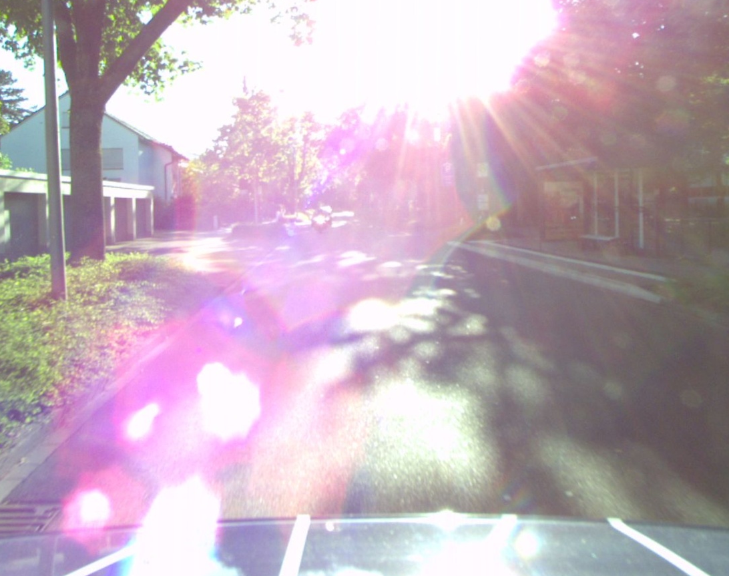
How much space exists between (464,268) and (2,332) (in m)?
14.2

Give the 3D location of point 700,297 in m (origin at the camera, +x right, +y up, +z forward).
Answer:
(4.97, -0.08, 9.79)

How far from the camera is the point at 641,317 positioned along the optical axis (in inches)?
393

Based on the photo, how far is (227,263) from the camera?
17.6 meters

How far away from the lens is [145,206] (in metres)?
28.5

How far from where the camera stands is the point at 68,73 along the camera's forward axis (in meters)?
9.15

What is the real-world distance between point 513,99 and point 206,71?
15.8m

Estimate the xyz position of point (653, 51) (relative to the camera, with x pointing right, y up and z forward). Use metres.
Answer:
(9.11, 7.58, 19.61)

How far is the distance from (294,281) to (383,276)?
2798mm

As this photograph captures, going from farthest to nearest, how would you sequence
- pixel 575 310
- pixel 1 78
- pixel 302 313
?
1. pixel 1 78
2. pixel 575 310
3. pixel 302 313

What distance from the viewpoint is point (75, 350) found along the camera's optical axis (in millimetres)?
5501

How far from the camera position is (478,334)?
840 cm

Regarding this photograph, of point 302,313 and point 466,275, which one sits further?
point 466,275

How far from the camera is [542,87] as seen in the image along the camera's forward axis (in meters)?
24.3

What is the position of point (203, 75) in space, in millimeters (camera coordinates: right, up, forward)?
(-3364, 4391, 11835)

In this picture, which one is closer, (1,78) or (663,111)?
(663,111)

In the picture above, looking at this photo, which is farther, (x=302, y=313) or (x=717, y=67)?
(x=717, y=67)

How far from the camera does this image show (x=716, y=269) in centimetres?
1450

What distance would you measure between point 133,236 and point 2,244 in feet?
36.6

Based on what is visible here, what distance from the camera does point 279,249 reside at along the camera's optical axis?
23898mm

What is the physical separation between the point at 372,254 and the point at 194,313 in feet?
46.6

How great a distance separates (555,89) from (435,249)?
8027mm

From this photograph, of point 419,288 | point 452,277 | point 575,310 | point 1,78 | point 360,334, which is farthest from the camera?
point 1,78
